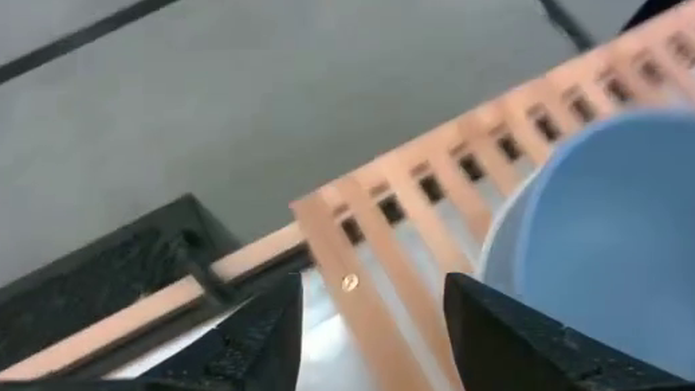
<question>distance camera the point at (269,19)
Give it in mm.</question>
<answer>Somewhere near 1607 millimetres.</answer>
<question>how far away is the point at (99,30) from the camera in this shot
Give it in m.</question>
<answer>The point at (99,30) sits about 1.644 metres away.</answer>
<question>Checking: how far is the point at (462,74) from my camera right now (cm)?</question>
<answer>The camera is 148.7 centimetres from the point at (462,74).</answer>
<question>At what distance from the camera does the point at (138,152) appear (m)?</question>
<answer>Estimated at 1.436 metres.</answer>
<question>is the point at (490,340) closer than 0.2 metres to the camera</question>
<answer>yes</answer>
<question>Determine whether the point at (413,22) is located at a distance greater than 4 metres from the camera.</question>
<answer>no</answer>
